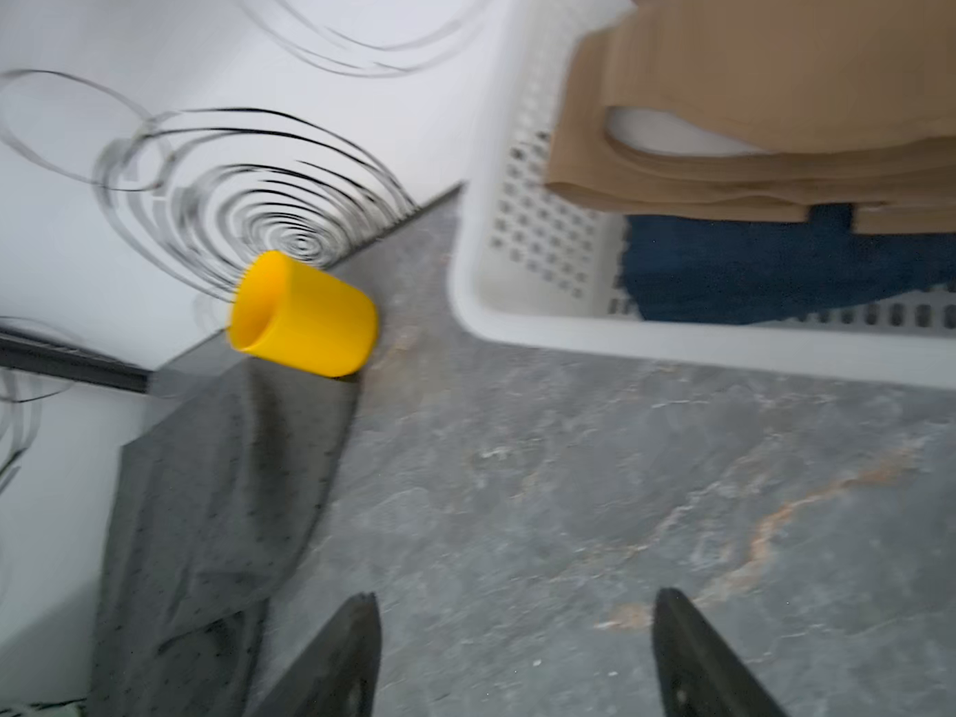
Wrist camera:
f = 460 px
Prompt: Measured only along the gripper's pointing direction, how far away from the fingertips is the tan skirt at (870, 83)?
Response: 4.9 inches

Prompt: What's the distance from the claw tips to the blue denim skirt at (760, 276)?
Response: 6.8 inches

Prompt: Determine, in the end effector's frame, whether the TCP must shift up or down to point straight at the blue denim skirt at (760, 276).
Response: up

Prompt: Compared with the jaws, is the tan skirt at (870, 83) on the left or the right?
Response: right

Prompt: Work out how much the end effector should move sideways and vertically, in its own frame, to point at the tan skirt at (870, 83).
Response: right by 4.9 inches, then up by 3.7 inches

